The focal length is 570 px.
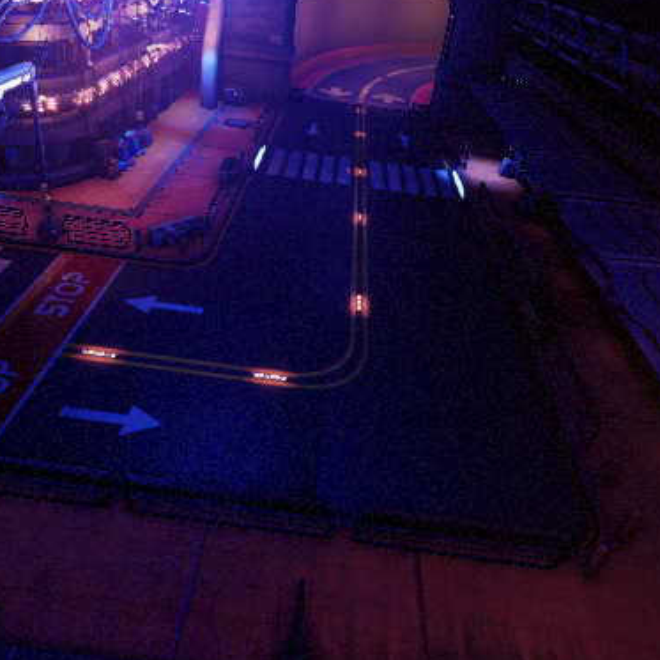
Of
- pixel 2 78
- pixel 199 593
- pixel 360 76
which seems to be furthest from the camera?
pixel 360 76

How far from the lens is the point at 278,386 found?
18.6 meters

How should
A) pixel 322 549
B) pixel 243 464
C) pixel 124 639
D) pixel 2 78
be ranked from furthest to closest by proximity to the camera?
pixel 2 78
pixel 243 464
pixel 322 549
pixel 124 639

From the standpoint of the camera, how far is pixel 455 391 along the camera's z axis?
19.5m

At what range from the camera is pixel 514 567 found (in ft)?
47.9

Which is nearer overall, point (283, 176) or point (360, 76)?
point (283, 176)

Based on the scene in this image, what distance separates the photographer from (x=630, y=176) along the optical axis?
71.6 feet

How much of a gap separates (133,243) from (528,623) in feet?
63.4

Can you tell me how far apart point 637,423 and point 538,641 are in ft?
28.7

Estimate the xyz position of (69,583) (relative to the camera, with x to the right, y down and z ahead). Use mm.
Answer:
(-5535, 5225, 12857)

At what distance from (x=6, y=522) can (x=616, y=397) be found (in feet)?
60.4

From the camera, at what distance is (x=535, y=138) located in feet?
79.8

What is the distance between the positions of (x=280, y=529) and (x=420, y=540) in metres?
3.32

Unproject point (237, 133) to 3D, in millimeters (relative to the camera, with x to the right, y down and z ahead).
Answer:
(-6283, -13496, 36825)

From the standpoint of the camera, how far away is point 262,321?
21.1 m

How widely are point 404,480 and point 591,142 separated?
18225mm

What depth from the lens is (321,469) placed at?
640 inches

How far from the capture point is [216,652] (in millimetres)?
12262

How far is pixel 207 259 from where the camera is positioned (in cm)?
2406

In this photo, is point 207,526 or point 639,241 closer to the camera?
point 207,526

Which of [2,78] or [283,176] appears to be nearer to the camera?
[2,78]

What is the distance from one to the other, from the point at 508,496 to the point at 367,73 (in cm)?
5256

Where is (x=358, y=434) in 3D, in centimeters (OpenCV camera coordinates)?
(82, 293, 1743)
